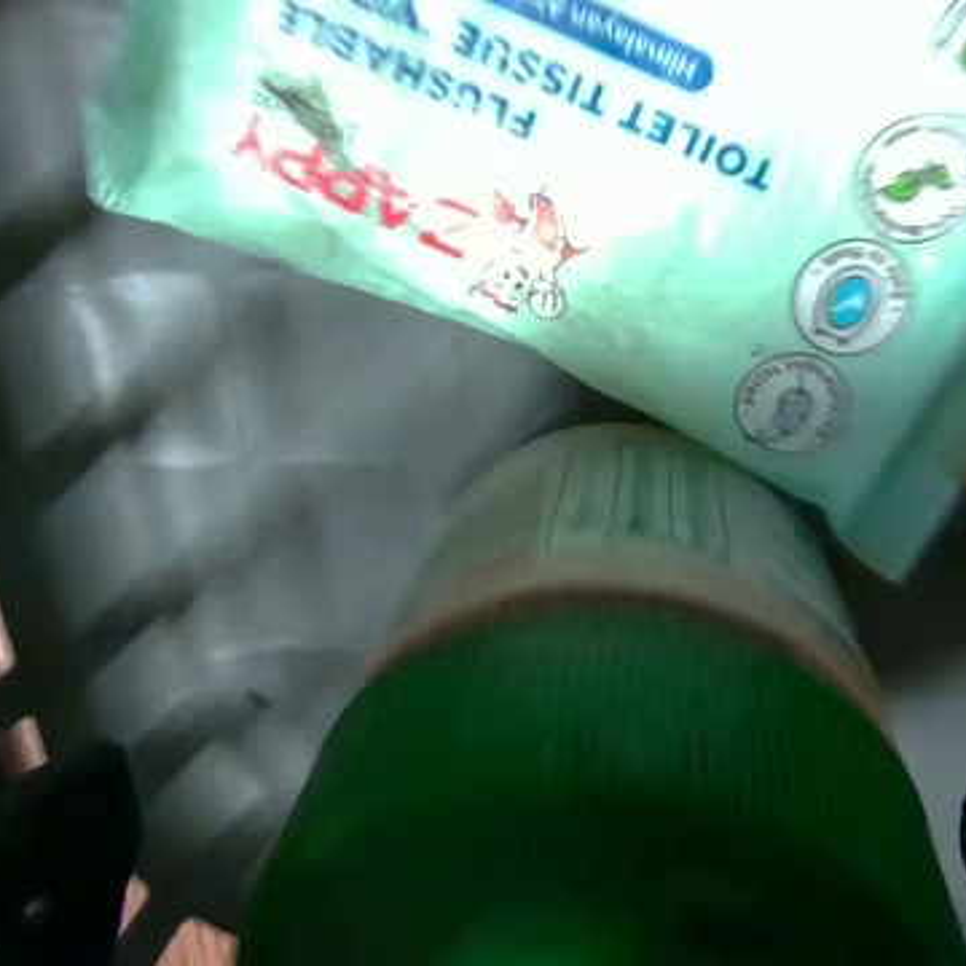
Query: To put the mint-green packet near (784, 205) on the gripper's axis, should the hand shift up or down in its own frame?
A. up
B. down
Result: A. up
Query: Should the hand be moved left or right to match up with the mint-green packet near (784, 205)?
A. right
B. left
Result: A. right
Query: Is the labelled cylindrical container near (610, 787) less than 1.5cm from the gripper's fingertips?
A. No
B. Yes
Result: A. No
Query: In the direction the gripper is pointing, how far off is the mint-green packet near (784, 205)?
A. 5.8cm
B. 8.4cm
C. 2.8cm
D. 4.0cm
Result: D. 4.0cm
